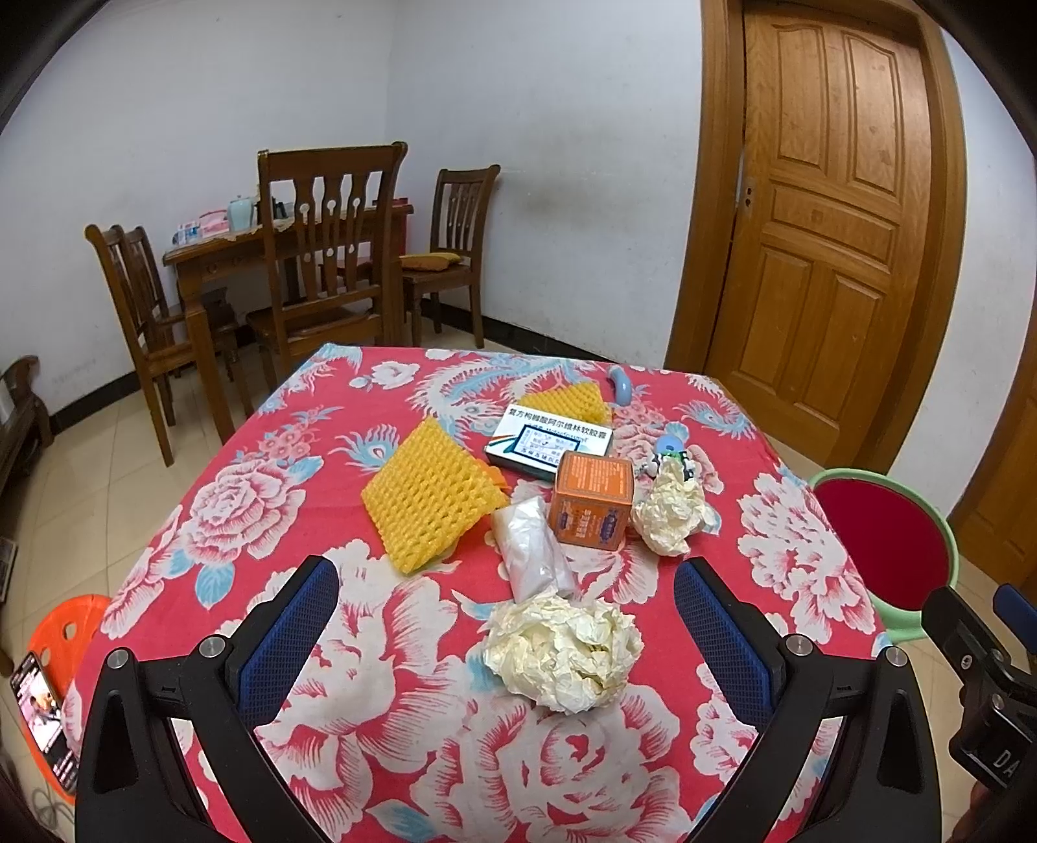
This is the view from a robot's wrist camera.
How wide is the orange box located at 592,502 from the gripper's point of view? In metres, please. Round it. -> Best guess: 0.05 metres.
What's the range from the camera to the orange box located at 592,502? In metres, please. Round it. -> 0.23 metres.
